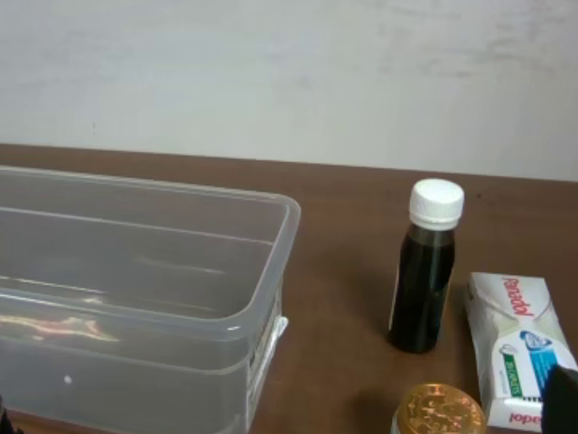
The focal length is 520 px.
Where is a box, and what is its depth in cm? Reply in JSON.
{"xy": [521, 346], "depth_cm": 30.5}
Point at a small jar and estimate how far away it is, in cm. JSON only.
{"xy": [439, 426], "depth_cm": 23.1}
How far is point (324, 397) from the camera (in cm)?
31.3
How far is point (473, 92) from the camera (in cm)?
58.0
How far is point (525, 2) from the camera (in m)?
0.529
